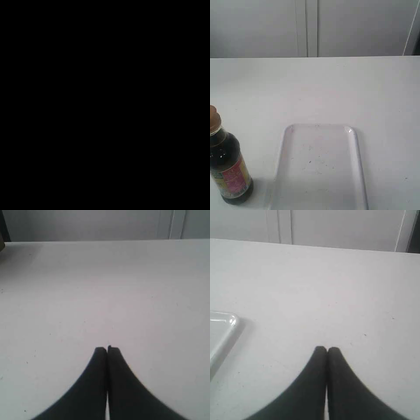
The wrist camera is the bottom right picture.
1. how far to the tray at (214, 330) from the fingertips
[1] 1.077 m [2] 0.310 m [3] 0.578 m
[2] 0.310 m
